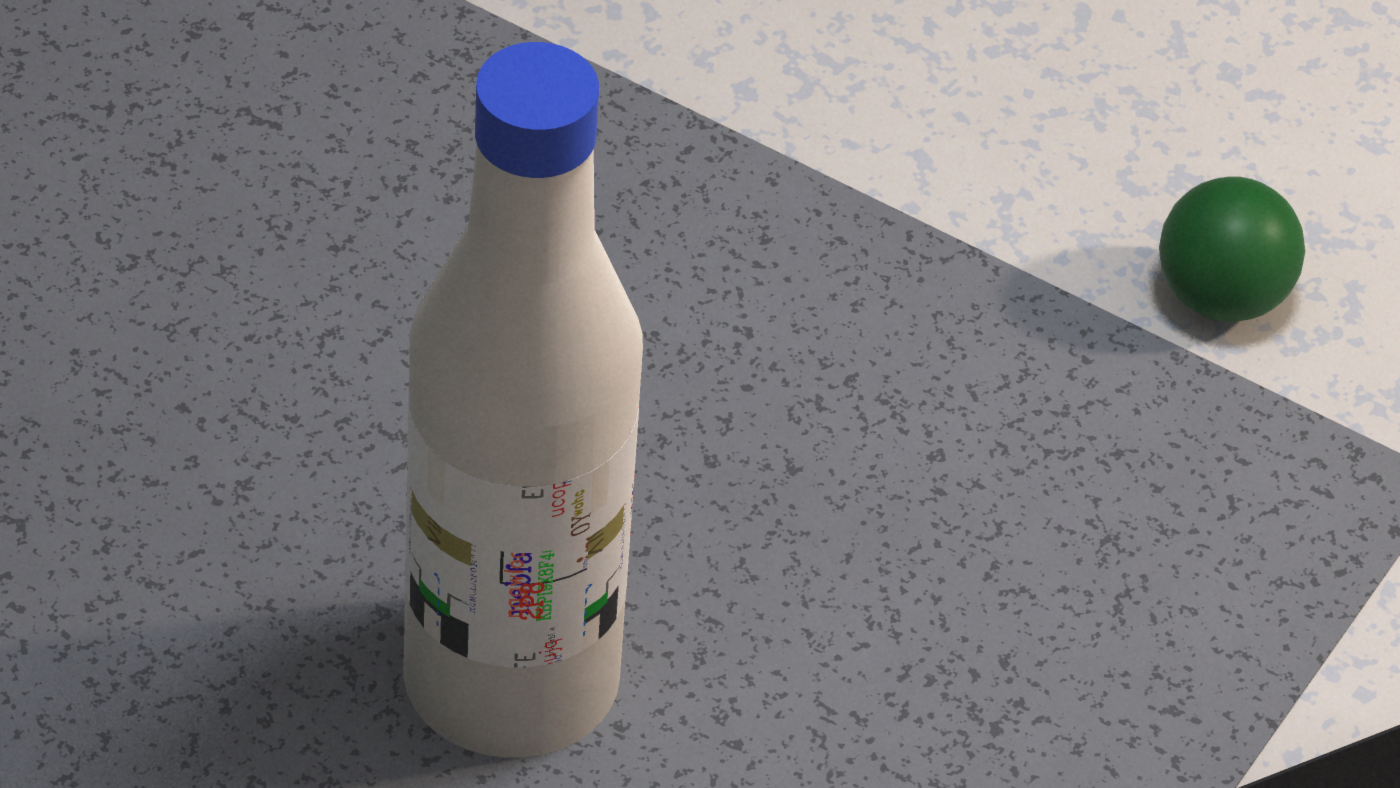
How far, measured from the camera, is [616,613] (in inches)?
55.32

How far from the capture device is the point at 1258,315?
1.533 meters

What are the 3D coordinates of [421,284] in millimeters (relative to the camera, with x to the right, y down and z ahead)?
(-82, -32, 1538)

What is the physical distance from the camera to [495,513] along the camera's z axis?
4.420 feet

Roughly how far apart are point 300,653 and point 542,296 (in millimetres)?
185

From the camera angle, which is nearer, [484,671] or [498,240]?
[498,240]

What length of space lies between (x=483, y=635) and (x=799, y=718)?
10.3cm

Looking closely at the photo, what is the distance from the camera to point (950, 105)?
62.99 inches

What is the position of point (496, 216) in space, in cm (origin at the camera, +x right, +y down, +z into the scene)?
(-5.0, -4.4, 128.8)

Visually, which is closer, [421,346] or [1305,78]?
[421,346]

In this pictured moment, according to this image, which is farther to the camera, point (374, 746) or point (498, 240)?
point (374, 746)

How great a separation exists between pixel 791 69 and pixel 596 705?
10.44 inches

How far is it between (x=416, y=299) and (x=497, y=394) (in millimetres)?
221

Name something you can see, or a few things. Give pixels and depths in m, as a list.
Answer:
- bottle (522, 432): 1.322 m

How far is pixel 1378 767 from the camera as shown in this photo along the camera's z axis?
1428 mm

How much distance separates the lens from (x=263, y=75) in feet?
5.220

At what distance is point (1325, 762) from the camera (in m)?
1.428

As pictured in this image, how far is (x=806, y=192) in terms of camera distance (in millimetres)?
1571
